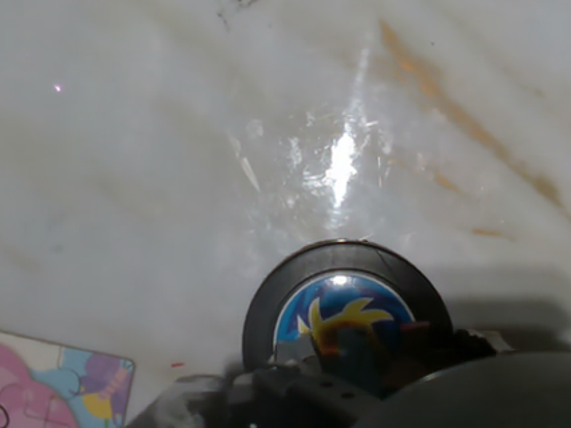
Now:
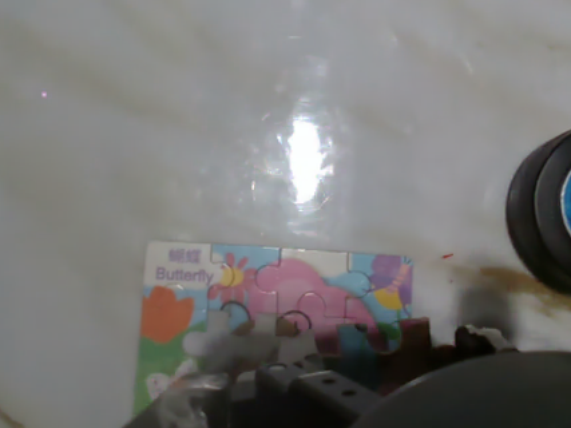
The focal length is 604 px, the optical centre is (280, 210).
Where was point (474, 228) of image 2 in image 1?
[213, 337]
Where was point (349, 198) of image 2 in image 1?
[77, 283]
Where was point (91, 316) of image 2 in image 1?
out of view
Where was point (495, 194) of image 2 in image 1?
[244, 301]
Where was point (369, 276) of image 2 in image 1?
[81, 377]
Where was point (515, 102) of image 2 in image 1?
[284, 195]
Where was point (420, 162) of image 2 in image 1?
[164, 252]
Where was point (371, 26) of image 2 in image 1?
[132, 88]
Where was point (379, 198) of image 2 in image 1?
[110, 287]
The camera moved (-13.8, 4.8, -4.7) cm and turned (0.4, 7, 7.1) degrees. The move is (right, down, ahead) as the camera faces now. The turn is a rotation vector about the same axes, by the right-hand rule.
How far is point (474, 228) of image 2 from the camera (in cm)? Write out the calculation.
In image 1: (213, 337)
Lens distortion: small
Without the rotation = (213, 337) rotated by (-0.4, -7, -7.1) degrees = (154, 356)
Parallax in x = 154 − 474 = -320 px
Pixels from centre = 154 − 280 = -126 px
Depth = (focal length × move right − pixels from centre × move ahead) ÷ parallax = (604 × (-13.8) − (-126) × (-4.7)) ÷ (-320) = (-8335.2 − 592.2) ÷ (-320) = -8927.4 ÷ (-320) = 27.9 cm
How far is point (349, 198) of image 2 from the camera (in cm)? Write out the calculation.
In image 1: (77, 283)
Lens distortion: small
Without the rotation = (77, 283) rotated by (-0.4, -7, -7.1) degrees = (3, 322)
Parallax in x = 3 − 349 = -346 px
Pixels from centre = 3 − 280 = -277 px
Depth = (focal length × move right − pixels from centre × move ahead) ÷ parallax = (604 × (-13.8) − (-277) × (-4.7)) ÷ (-346) = (-8335.2 − 1301.9) ÷ (-346) = -9637.1 ÷ (-346) = 27.9 cm
